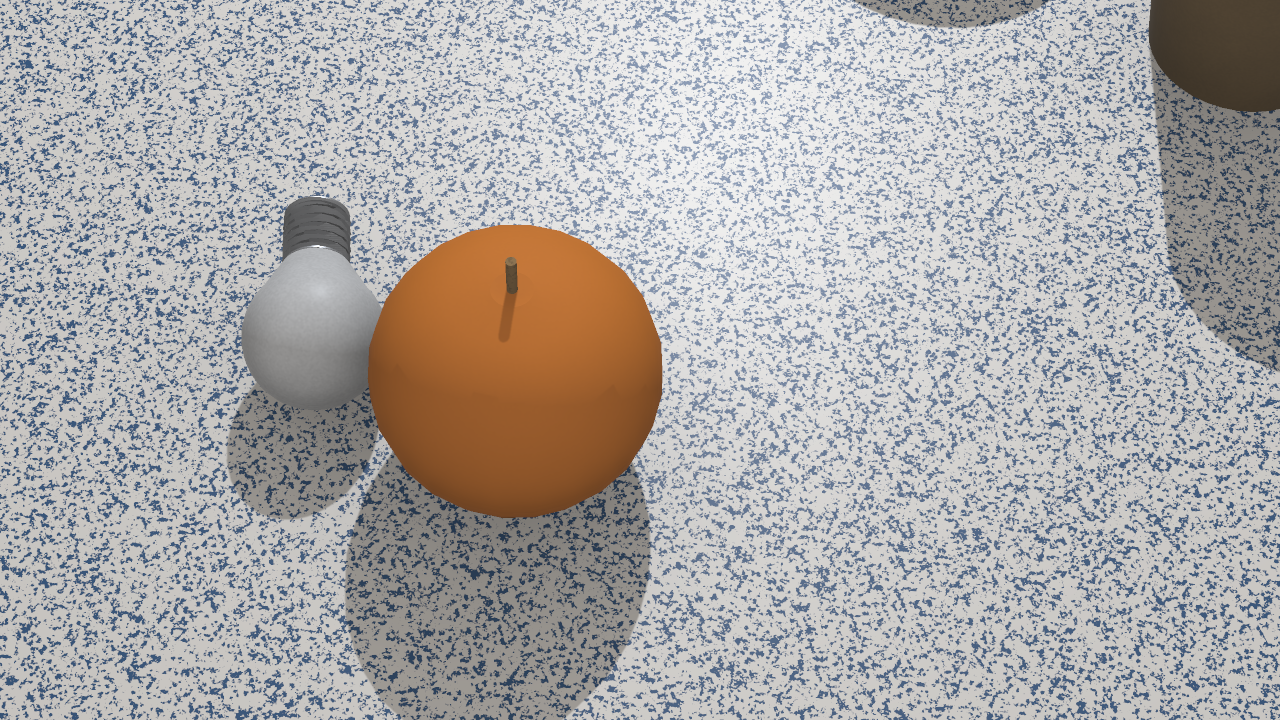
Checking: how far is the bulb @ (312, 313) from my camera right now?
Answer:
57.3 cm.
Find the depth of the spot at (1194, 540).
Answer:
58.0 cm.
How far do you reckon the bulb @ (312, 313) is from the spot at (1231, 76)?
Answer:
25.3 cm.
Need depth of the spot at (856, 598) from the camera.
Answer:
57.0 cm.
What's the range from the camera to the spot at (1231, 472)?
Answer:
59.2 cm.
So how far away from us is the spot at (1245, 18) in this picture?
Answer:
62.6 cm.
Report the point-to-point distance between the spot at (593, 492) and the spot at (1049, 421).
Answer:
11.9 cm.
